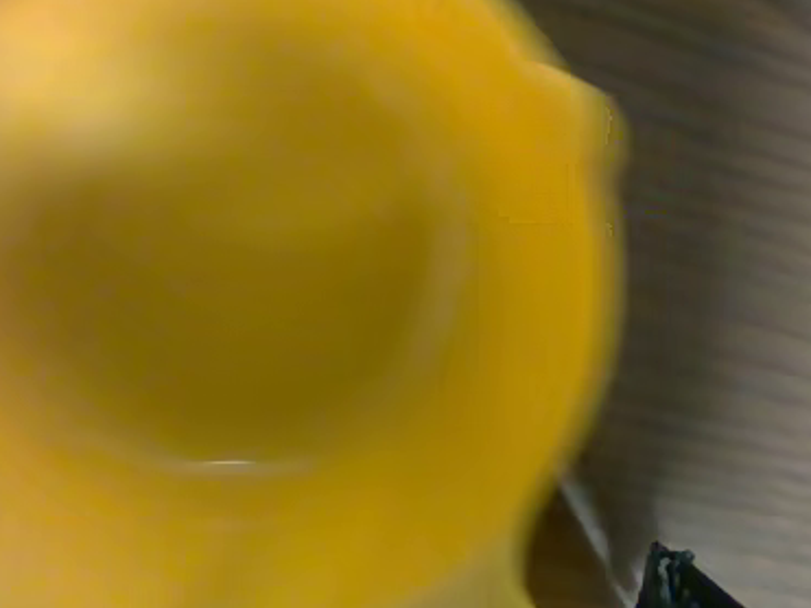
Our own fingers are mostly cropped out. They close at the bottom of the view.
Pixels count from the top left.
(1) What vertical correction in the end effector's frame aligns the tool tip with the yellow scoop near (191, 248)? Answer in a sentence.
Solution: For the arm to point straight at the yellow scoop near (191, 248), its up/down shift in the tool frame is 46 millimetres up.
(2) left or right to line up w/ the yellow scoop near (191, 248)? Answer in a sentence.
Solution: Aligning the TCP with the yellow scoop near (191, 248) requires a shift to the left.
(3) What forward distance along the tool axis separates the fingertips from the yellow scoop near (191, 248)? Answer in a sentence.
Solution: Along where the gripper points, the separation between its tips and the yellow scoop near (191, 248) is 11 millimetres.
